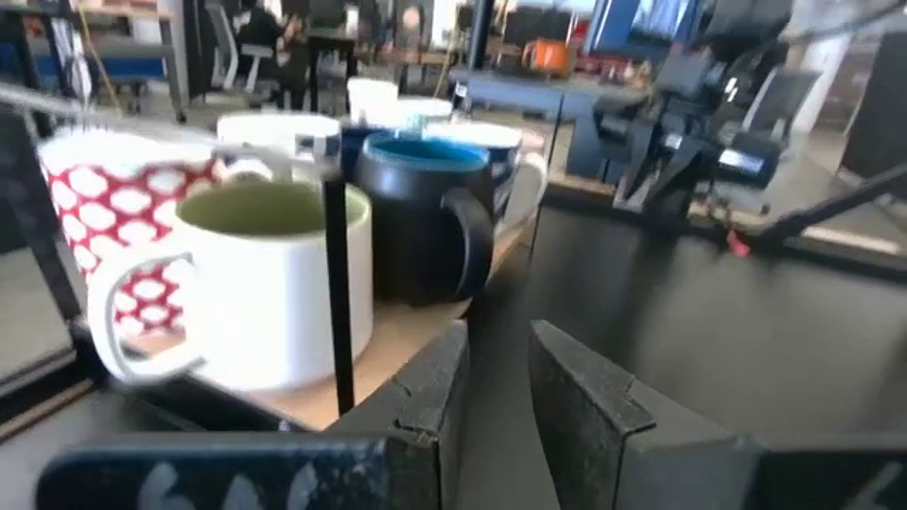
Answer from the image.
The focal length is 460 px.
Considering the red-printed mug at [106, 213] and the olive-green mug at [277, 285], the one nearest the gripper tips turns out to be the olive-green mug.
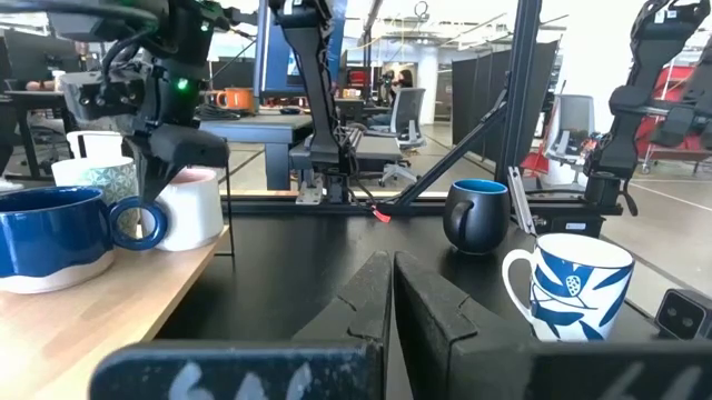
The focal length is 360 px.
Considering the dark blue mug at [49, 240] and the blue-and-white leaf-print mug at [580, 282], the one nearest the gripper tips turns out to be the blue-and-white leaf-print mug.
